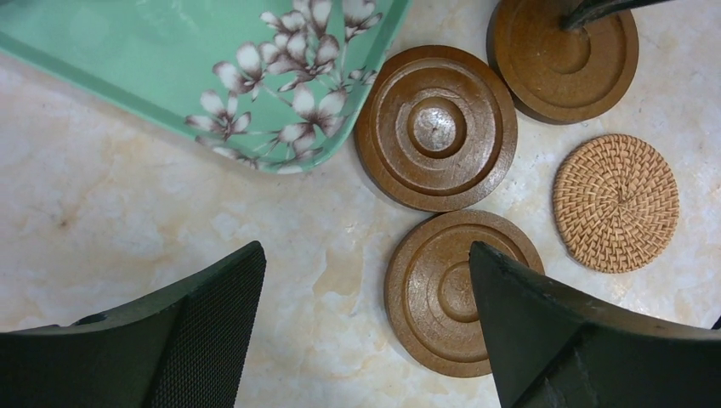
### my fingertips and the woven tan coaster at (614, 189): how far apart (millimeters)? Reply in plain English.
Distance from the fingertips to the woven tan coaster at (614, 189): 211 mm.

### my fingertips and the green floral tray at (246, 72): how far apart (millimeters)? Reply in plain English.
Distance from the fingertips to the green floral tray at (246, 72): 150 mm.

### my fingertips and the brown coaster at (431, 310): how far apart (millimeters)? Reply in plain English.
Distance from the fingertips to the brown coaster at (431, 310): 110 mm.

